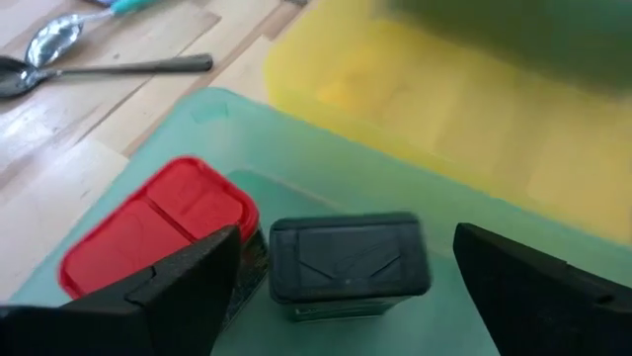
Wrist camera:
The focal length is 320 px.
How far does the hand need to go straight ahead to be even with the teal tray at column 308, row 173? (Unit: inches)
4.3 in
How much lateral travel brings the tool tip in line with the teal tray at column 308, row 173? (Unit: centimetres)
1.8 cm to the left
